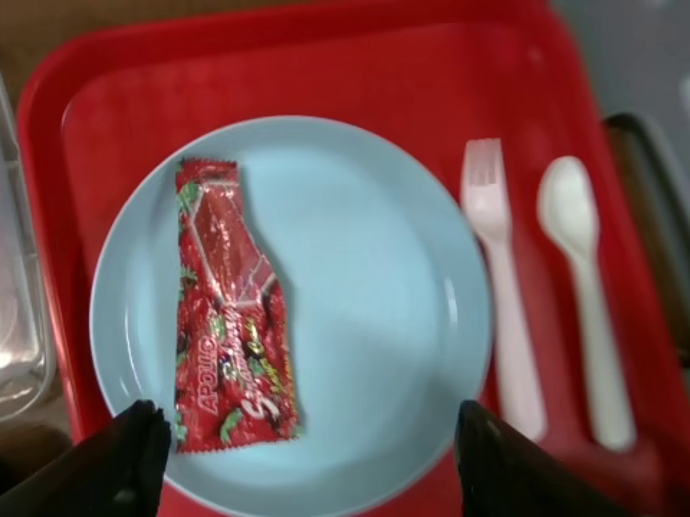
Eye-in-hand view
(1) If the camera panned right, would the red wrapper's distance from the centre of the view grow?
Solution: yes
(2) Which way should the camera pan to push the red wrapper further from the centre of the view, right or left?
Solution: right
